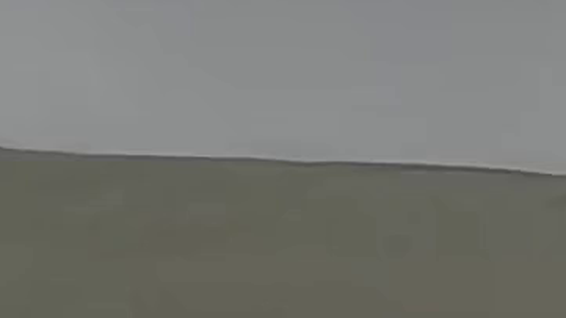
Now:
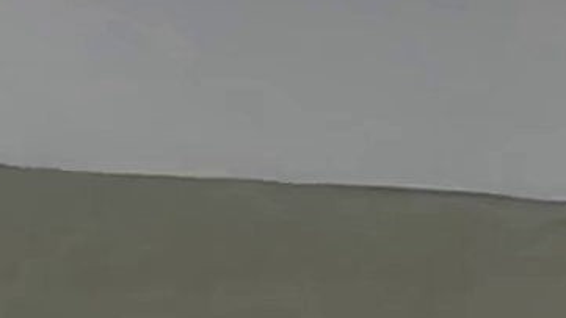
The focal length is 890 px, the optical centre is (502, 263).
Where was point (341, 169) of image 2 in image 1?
[354, 147]
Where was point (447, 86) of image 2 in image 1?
[461, 62]
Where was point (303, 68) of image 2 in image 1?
[314, 45]
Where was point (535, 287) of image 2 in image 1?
[557, 260]
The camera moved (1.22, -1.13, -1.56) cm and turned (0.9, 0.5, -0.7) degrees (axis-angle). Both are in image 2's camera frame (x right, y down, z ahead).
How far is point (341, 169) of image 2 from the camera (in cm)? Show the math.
In image 1: (354, 147)
Lens distortion: small
Without the rotation = (354, 147) rotated by (-0.9, -0.5, 0.7) degrees = (348, 159)
Shift in y = 159 - 169 = -10 px
Pixels from centre = 159 - 263 = -104 px
Depth = (focal length * move down - pixels from centre * move ahead) / shift = (890 * (-1.13) - (-104) * (-1.56)) / (-10) = (-1005.7 - 162.24) / (-10) = -1167.94 / (-10) = 116.8 cm
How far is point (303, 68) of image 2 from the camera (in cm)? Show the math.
In image 1: (314, 45)
Lens distortion: too large to triangulate
Depth: about 114.3 cm
